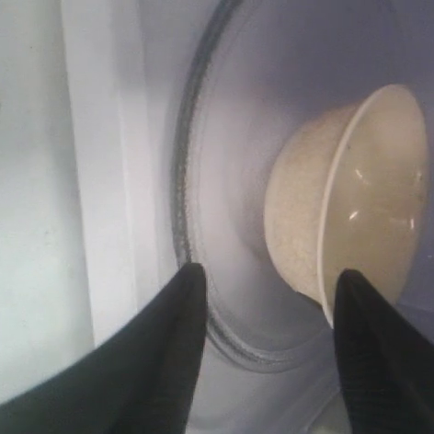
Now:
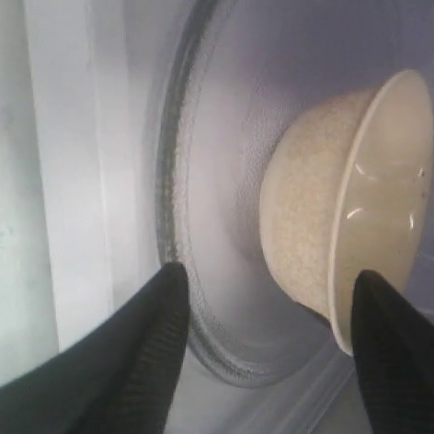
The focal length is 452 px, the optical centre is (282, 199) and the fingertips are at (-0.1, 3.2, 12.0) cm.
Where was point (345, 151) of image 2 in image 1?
[331, 157]
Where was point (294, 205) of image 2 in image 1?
[290, 205]
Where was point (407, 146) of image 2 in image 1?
[402, 152]
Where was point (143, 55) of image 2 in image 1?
[159, 79]
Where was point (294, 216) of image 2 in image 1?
[290, 214]
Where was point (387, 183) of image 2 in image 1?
[383, 186]
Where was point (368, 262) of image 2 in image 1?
[368, 259]
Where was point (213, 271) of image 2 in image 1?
[224, 264]
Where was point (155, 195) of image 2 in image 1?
[171, 197]
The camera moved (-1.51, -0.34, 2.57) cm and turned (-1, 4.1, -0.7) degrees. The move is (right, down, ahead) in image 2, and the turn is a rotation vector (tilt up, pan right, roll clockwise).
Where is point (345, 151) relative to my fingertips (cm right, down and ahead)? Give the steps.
Same point in image 1: (331, 157)
Lens distortion: small
With the camera's turn undone = (331, 157) rotated by (1, -4.1, 0.7) degrees = (299, 150)
Parallax in x = 299 − 345 = -46 px
Pixels from centre = 299 − 282 = 17 px
Depth = (focal length × move right − pixels from centre × move ahead) / parallax = (452 × (-1.51) − 17 × 2.57) / (-46) = (-682.52 − 43.69) / (-46) = -726.21 / (-46) = 15.8 cm
Right of the camera = (x − centre x) × depth / focal length = (345 − 282) × 15.8 / 452 = 2.2 cm
Down from the camera = (y − centre y) × depth / focal length = (151 − 199) × 15.8 / 452 = -1.7 cm
Offset = (right, down, depth) − fingertips = (2.2, -1.7, 15.8) − (-0.1, 3.2, 12.0) = (2.3, -4.9, 3.8) cm
Between the fingers? no
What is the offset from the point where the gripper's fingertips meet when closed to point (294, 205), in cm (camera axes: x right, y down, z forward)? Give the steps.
Same point in image 1: (290, 205)
Lens distortion: small
With the camera's turn undone = (290, 205) rotated by (1, -4.1, 0.7) degrees = (258, 197)
Parallax in x = 258 − 294 = -36 px
Pixels from centre = 258 − 282 = -24 px
Depth = (focal length × move right − pixels from centre × move ahead) / parallax = (452 × (-1.51) − (-24) × 2.57) / (-36) = (-682.52 − (-61.68)) / (-36) = -620.84 / (-36) = 17.2 cm
Right of the camera = (x − centre x) × depth / focal length = (294 − 282) × 17.2 / 452 = 0.5 cm
Down from the camera = (y − centre y) × depth / focal length = (205 − 199) × 17.2 / 452 = 0.2 cm
Offset = (right, down, depth) − fingertips = (0.5, 0.2, 17.2) − (-0.1, 3.2, 12.0) = (0.6, -3.0, 5.2) cm
Between the fingers? no
